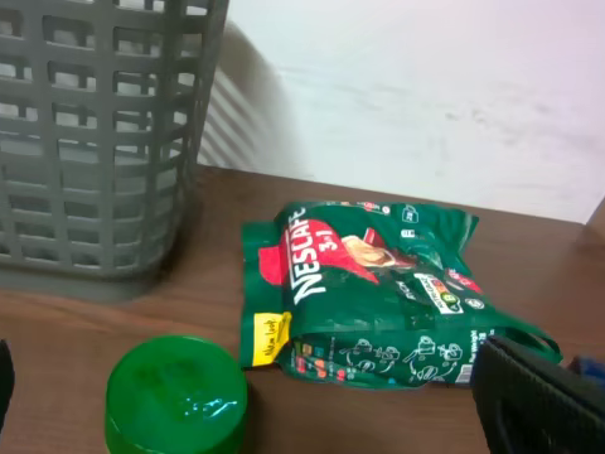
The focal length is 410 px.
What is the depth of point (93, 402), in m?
0.27
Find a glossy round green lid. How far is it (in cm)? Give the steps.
Location: (175, 402)
Edges: (107, 394), (246, 394)
Size in the image = 246 − 107 = 139 px
Physical size ≈ 6.2 cm
Distance from the camera = focal length × physical size / size in the image = 410 × 6.2 / 139 = 18.3 cm
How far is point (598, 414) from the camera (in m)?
0.06
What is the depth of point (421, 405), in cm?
30.4
